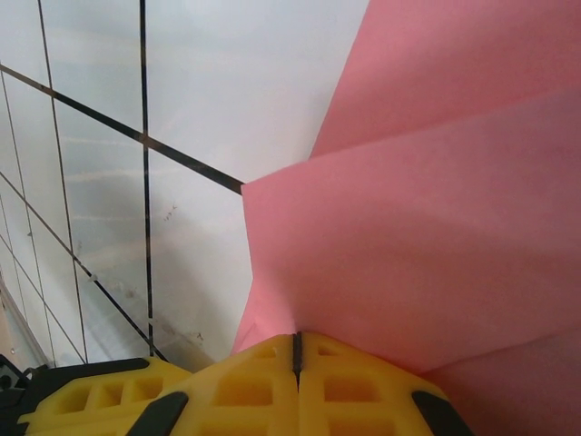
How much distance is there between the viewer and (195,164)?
0.372 ft

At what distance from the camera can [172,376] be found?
0.13 meters

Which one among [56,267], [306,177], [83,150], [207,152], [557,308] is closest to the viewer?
[557,308]

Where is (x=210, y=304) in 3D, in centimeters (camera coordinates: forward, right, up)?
(12.7, -2.8, -2.9)

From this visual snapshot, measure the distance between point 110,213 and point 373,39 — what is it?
0.15 metres

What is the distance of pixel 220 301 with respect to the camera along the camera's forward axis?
122mm

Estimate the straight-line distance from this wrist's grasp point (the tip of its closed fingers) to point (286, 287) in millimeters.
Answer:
17

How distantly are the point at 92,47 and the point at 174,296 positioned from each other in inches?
4.17

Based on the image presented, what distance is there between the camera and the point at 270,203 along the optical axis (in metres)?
0.09

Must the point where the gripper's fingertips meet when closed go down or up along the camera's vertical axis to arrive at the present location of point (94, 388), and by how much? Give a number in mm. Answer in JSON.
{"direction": "down", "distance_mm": 24}

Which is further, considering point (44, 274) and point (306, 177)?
point (44, 274)

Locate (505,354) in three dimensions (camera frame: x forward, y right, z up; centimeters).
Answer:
(6.3, 3.8, -2.3)

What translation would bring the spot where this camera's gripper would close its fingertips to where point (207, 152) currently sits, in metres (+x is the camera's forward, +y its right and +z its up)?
(0.015, -0.027, 0.055)

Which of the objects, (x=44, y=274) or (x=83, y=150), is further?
(x=44, y=274)

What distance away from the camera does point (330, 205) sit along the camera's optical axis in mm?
79

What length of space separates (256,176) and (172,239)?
5.6 cm

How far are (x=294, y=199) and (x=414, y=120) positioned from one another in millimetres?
33

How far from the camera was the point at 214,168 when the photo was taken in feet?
0.35

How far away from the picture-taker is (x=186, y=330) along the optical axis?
0.474ft

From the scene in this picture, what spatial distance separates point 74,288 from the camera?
0.25m

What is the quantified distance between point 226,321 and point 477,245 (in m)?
0.09

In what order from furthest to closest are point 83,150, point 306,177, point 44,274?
1. point 44,274
2. point 83,150
3. point 306,177

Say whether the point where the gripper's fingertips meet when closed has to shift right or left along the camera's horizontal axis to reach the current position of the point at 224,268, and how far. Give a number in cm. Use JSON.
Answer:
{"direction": "left", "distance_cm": 2.3}

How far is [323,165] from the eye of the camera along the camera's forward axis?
0.08 meters

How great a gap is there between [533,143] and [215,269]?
0.09 m

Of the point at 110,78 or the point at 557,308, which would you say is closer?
the point at 557,308

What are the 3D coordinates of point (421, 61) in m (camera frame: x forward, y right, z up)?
(0.061, 0.022, 0.027)
